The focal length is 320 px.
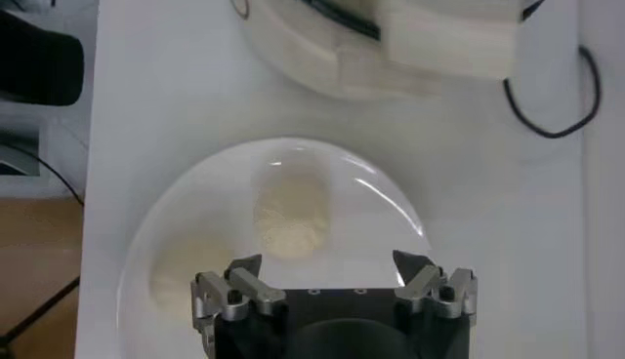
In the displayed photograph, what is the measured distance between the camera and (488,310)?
15.05 inches

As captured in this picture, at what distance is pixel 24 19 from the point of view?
2.384 feet

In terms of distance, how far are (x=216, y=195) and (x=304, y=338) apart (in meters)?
0.211

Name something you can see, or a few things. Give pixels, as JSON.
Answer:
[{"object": "black cable", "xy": [556, 135]}]

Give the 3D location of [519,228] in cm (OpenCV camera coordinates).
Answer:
(25.4, 5.4, 39.7)

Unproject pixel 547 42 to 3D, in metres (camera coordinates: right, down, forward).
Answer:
(0.308, -0.190, 0.422)

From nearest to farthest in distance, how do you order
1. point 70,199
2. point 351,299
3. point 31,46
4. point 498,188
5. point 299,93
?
point 351,299 → point 299,93 → point 498,188 → point 31,46 → point 70,199

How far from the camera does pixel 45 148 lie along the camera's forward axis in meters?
0.736

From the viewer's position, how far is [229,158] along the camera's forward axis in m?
0.310

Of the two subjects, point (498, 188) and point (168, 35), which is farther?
point (498, 188)

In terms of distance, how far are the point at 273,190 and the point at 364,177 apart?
0.096m

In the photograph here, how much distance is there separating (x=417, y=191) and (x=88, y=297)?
13.93 inches

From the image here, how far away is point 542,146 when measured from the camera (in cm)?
41.1

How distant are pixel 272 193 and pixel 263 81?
0.122 metres

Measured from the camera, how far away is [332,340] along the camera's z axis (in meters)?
0.128

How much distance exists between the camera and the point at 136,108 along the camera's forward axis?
31.8 centimetres

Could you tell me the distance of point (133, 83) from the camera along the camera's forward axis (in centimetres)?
31.8

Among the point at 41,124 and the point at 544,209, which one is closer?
the point at 544,209
